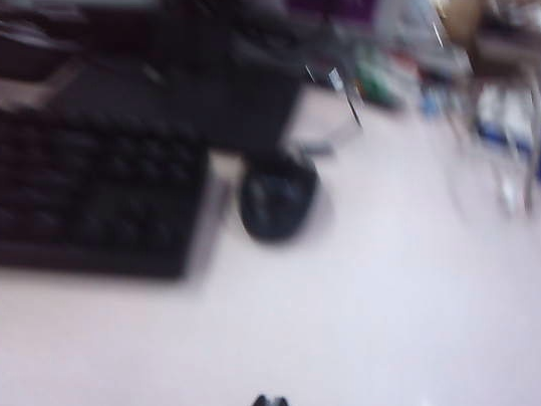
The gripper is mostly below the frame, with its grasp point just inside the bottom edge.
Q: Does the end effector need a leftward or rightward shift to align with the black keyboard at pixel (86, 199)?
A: Left, as far as I can tell.
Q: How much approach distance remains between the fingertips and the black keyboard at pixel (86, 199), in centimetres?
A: About 20.0 cm.
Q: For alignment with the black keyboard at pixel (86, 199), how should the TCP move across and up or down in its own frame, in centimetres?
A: It's 14.1 cm to the left and 5.2 cm down in the gripper's frame.
